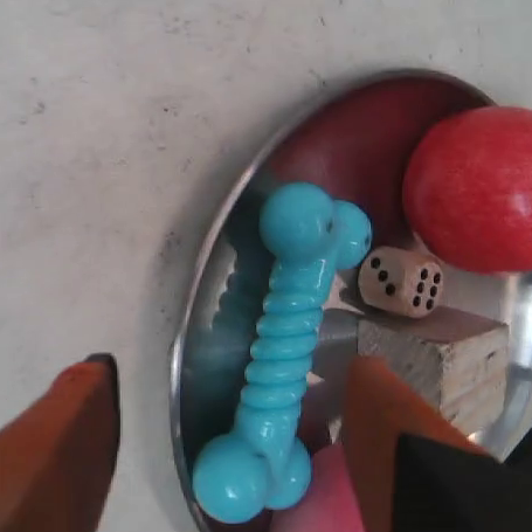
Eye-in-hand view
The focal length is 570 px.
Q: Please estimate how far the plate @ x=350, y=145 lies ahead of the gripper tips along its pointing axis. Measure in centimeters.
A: ~15.6 cm
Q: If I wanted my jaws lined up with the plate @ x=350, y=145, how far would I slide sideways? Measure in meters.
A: right by 0.052 m
